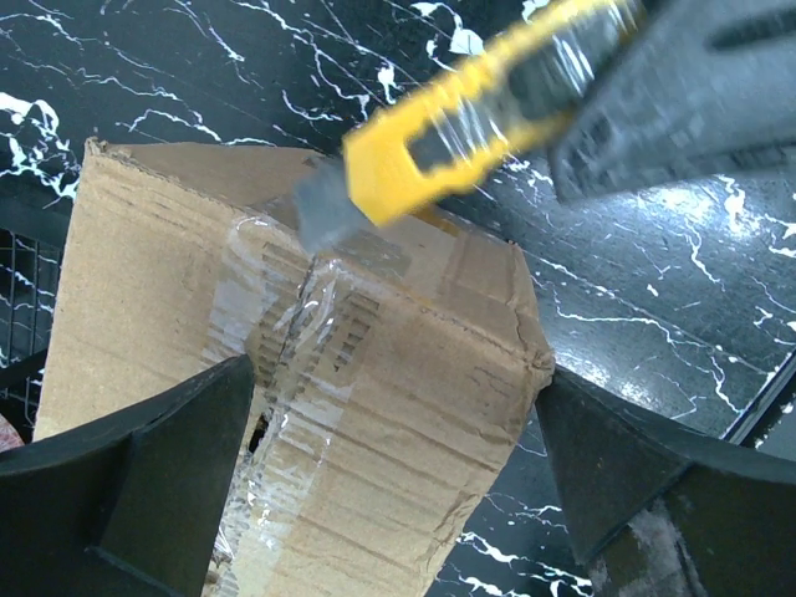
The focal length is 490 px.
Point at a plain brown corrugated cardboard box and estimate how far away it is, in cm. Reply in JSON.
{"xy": [396, 347], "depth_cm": 13.6}
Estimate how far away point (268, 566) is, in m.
0.165
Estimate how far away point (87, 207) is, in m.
0.138
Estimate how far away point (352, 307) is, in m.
0.135
